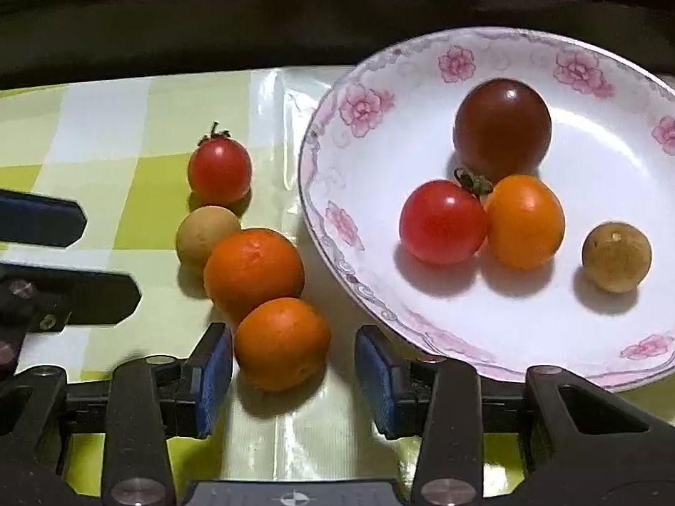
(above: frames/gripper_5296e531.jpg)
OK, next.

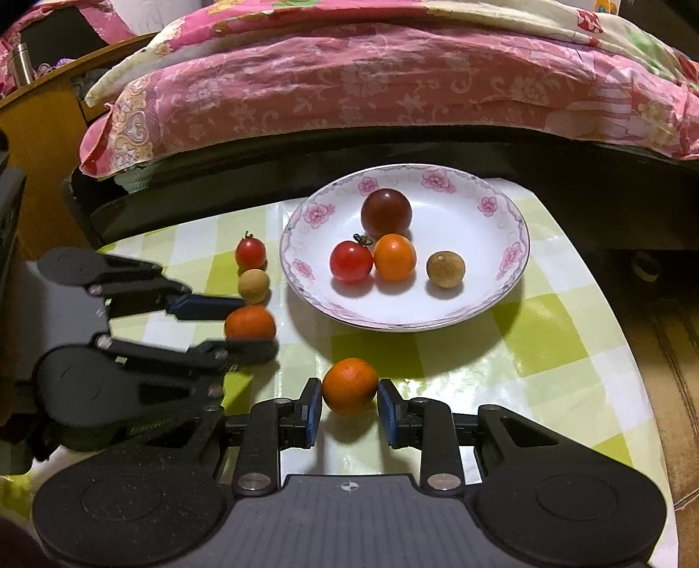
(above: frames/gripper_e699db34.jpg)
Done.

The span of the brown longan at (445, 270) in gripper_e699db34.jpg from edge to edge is 0.026 m.
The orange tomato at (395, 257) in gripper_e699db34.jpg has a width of 0.029 m.
